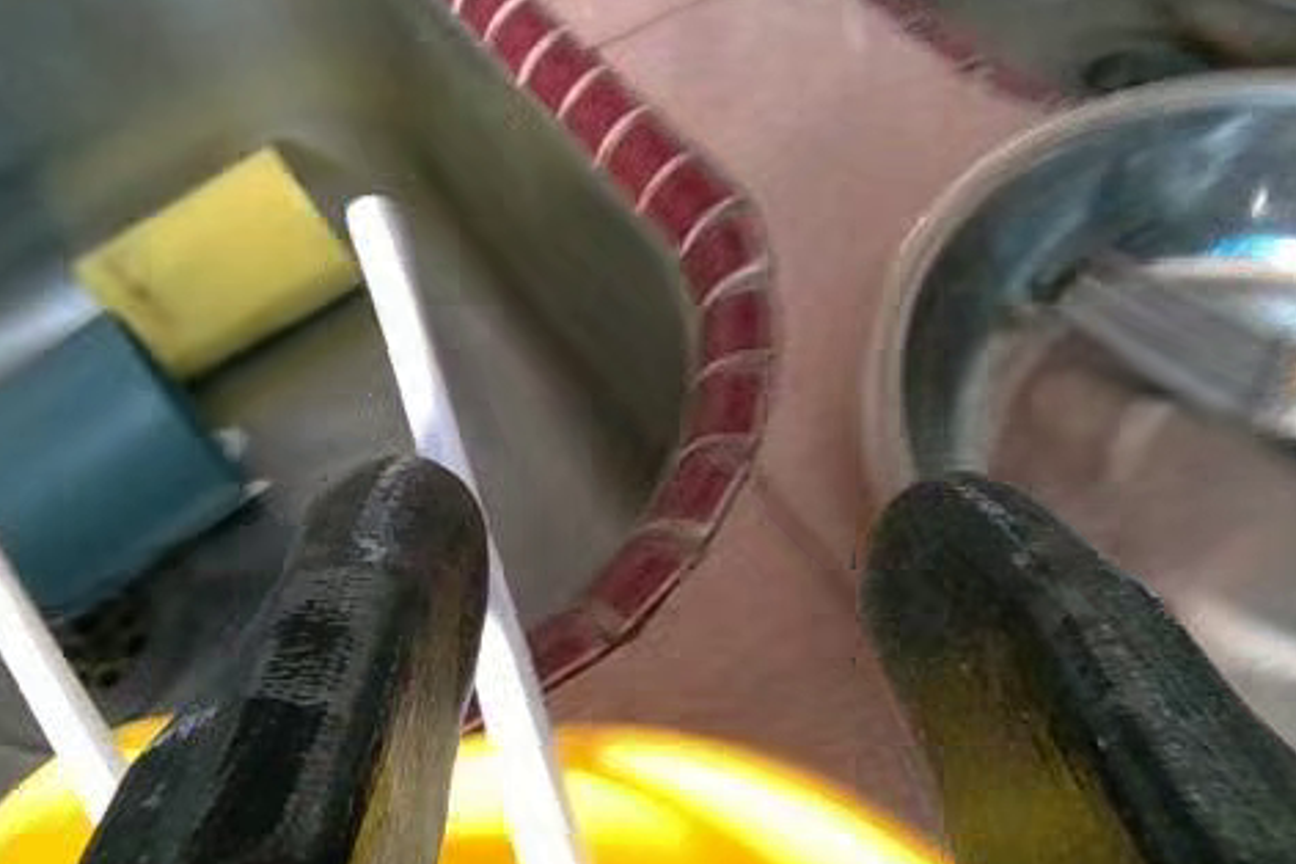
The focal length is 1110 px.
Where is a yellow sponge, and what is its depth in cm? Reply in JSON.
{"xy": [240, 260], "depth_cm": 42.7}
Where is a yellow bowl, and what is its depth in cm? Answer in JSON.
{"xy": [681, 815], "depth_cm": 11.8}
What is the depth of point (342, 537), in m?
0.084
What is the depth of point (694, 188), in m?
0.242
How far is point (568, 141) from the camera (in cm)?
26.9
